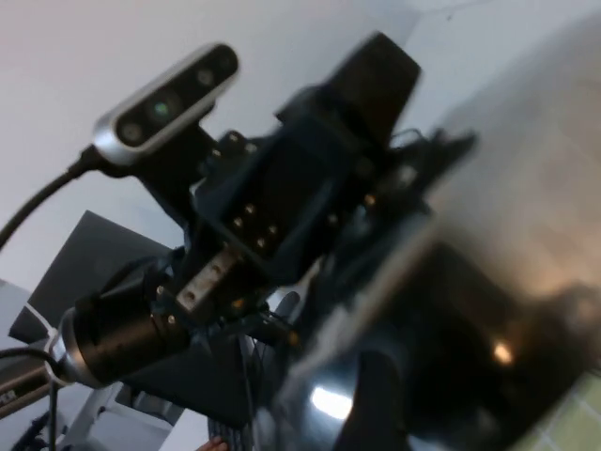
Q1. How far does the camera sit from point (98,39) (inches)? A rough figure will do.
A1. The camera is separated from point (98,39) by 43 inches.

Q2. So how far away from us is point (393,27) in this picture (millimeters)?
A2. The camera is separated from point (393,27) by 1236 millimeters.

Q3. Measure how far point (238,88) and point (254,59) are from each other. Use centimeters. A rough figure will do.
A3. The direct distance between point (238,88) and point (254,59) works out to 7 centimeters.

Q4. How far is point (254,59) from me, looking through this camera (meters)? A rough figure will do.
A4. The z-distance from the camera to point (254,59) is 1.18 meters.

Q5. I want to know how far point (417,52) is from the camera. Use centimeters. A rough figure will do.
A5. The camera sees point (417,52) at a depth of 117 centimeters.

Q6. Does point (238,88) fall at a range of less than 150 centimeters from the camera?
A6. Yes

